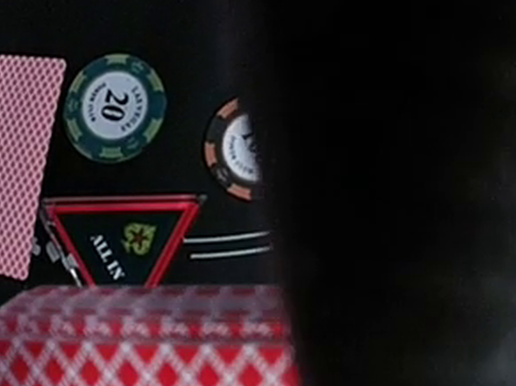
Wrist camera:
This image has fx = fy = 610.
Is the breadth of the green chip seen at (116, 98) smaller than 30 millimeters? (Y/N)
N.
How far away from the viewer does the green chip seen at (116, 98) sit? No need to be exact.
22 centimeters.
